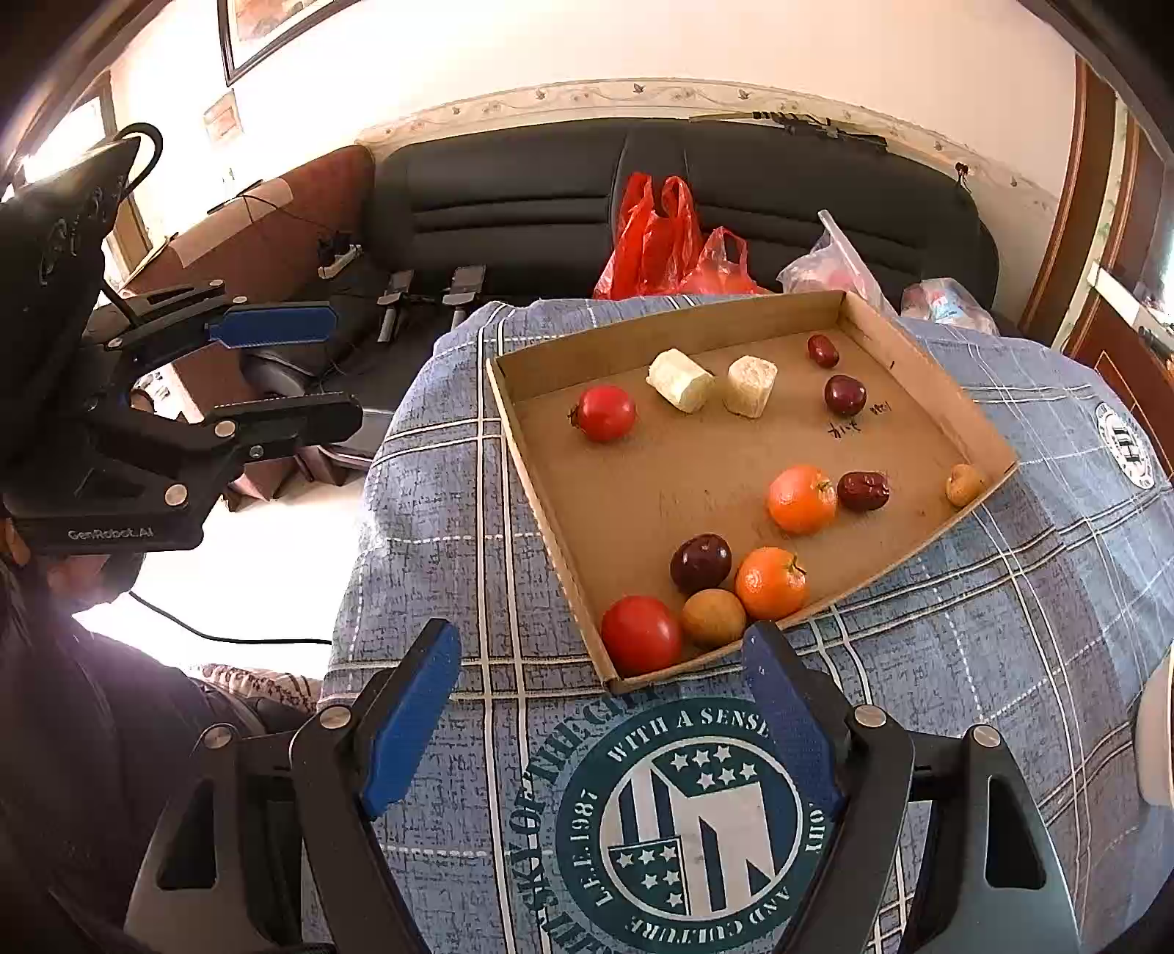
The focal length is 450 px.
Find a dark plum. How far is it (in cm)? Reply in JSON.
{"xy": [701, 563], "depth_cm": 19.2}
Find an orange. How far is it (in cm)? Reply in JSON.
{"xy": [771, 583], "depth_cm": 17.8}
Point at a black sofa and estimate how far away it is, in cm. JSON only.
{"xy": [726, 183], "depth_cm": 84.2}
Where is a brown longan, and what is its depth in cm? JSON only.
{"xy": [712, 618], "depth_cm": 17.8}
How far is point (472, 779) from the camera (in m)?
0.157
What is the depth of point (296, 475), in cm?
126.6
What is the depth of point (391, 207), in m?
1.076
